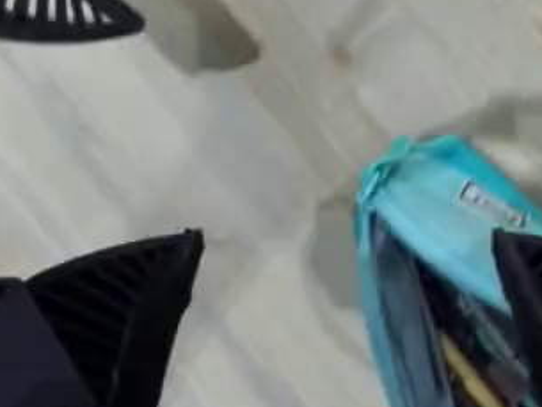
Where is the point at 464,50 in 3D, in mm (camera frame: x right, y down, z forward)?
(100, -79, 325)

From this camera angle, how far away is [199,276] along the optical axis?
1.298 ft

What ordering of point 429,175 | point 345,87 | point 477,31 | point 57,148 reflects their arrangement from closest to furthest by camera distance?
point 429,175 → point 477,31 → point 345,87 → point 57,148

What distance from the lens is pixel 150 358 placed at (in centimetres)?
15.8

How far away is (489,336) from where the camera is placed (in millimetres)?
309

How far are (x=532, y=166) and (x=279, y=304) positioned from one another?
0.531 feet

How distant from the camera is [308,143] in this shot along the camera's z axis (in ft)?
1.185

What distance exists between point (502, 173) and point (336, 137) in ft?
0.297

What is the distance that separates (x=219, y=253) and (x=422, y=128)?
0.139m

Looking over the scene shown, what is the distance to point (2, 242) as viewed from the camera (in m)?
0.438

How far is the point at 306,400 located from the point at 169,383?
0.288ft

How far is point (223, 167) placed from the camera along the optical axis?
38.0 centimetres

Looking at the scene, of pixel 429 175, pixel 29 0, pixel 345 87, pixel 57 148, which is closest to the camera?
pixel 29 0

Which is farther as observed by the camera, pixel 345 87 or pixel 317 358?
pixel 317 358

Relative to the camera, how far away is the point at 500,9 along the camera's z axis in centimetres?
31.6

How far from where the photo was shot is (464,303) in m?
0.310

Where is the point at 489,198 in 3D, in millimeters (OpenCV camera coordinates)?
(103, -3, 298)

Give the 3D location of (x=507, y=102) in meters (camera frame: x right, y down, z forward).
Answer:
(0.121, -0.052, 0.322)

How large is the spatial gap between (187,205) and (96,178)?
0.061m

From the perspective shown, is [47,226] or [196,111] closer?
[196,111]

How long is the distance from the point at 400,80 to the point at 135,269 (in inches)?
8.40

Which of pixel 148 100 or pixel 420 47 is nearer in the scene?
pixel 420 47

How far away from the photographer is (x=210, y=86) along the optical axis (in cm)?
37.5
